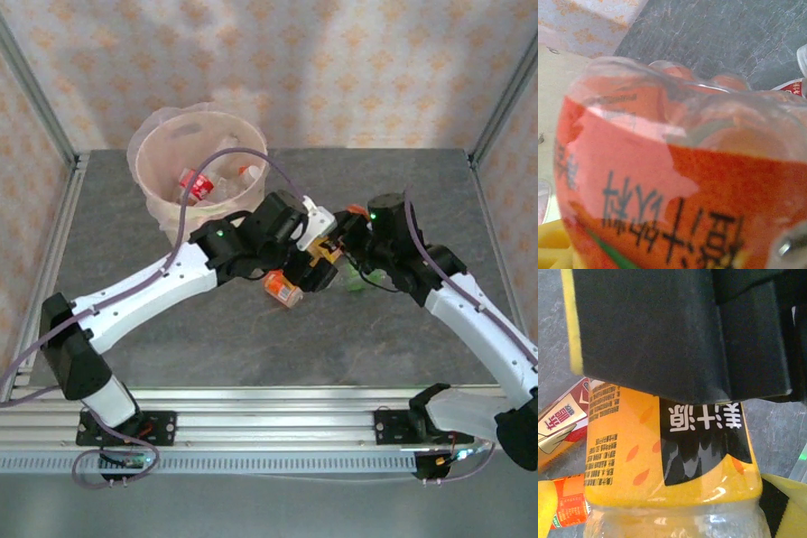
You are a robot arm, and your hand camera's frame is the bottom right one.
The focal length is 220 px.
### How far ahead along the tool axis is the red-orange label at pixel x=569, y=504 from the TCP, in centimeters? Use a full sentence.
Counting only the direction the gripper points, the red-orange label at pixel x=569, y=504 is ahead of the jaw tips by 10.2 cm.

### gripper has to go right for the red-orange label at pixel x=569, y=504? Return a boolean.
False

